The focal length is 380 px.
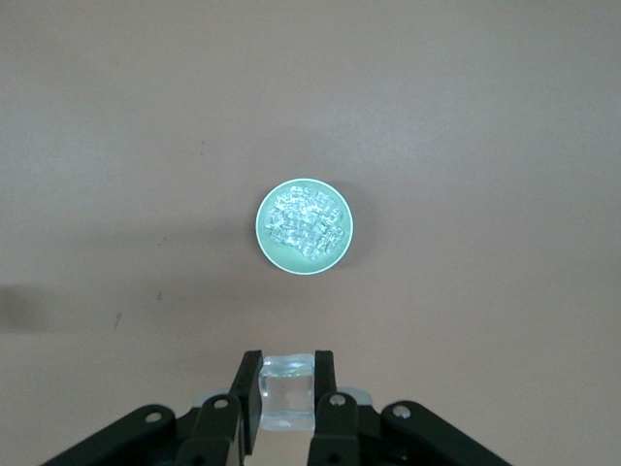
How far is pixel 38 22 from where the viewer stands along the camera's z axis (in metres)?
0.53

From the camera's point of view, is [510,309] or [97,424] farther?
[97,424]

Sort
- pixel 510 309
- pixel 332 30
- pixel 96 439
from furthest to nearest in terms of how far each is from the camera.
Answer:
pixel 510 309
pixel 332 30
pixel 96 439

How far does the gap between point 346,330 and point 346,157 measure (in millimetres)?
270

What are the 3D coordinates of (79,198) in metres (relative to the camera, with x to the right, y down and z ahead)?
(-0.359, -0.055, 0.572)

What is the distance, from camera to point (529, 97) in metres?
0.54

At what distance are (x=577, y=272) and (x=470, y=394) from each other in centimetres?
25.7

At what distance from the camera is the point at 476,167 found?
554 millimetres

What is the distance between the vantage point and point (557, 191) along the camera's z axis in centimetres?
55.7

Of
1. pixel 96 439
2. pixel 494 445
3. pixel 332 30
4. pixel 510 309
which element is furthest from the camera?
pixel 494 445

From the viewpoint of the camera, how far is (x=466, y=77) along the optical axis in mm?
534

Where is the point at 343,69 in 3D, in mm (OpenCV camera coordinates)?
(43, -236, 535)

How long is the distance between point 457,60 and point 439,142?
0.379ft

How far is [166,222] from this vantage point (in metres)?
0.57

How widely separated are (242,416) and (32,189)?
24.46 inches

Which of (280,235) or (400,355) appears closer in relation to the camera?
(280,235)

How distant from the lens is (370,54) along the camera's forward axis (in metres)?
0.53

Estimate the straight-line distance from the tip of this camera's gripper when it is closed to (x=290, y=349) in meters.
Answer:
0.46

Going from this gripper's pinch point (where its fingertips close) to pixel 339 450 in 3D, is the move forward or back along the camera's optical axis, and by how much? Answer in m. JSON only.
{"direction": "back", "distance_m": 0.076}

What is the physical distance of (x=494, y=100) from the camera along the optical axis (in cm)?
53.8

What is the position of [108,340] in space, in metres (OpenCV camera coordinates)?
(-0.334, 0.172, 0.608)

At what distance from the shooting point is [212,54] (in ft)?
1.76

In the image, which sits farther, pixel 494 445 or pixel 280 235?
pixel 494 445

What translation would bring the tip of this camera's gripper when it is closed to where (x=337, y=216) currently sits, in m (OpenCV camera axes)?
(0.046, -0.086, 0.379)

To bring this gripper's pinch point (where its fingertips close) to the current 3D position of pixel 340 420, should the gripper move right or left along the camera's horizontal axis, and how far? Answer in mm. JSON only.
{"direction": "right", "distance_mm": 19}

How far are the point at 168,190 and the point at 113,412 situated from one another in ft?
1.28

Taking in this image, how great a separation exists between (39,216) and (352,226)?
48.4 cm
